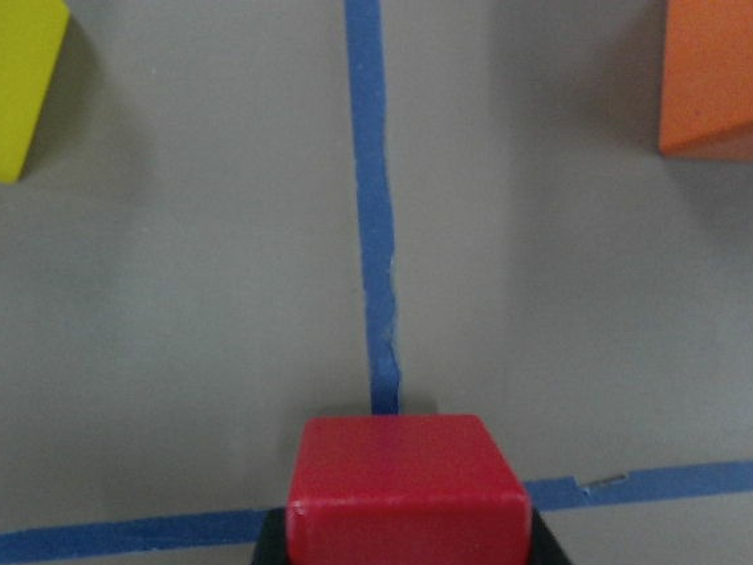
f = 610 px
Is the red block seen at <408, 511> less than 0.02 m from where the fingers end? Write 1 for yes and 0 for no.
0

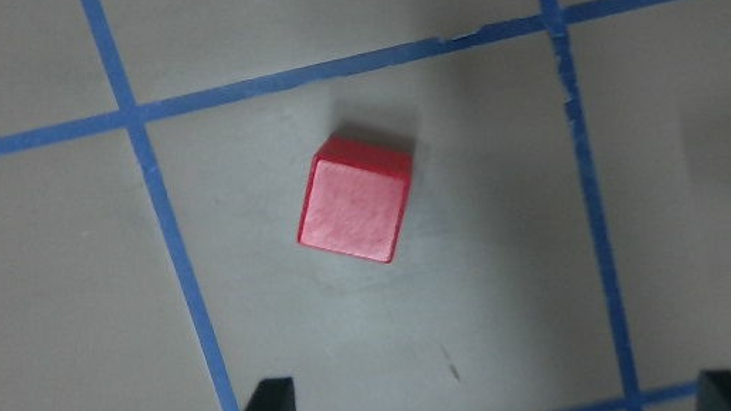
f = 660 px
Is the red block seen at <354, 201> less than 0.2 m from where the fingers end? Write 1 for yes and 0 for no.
1

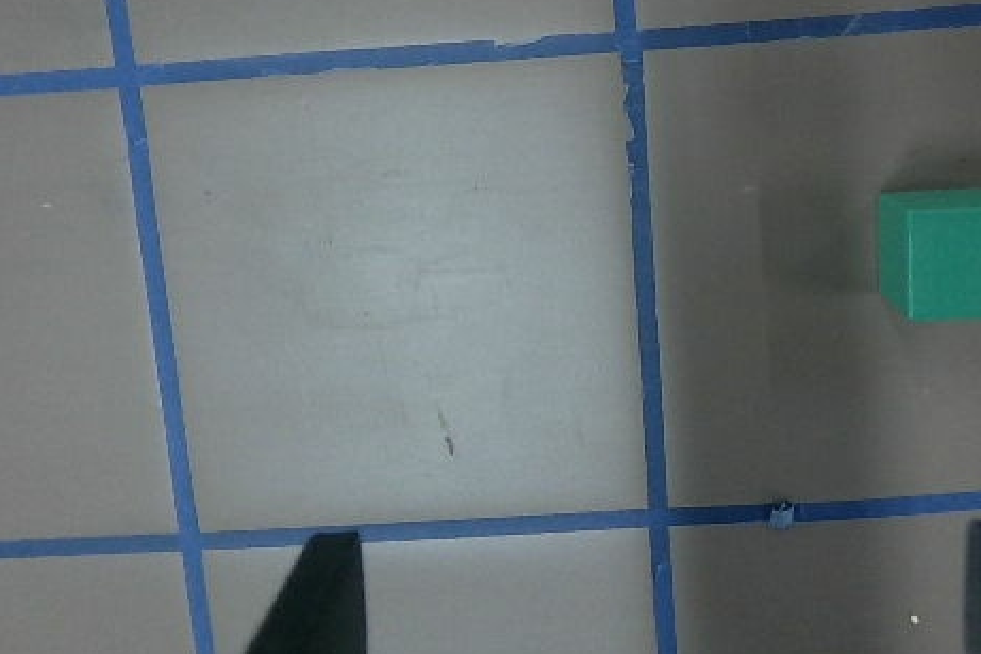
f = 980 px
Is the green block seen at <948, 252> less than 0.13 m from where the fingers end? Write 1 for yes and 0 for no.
0

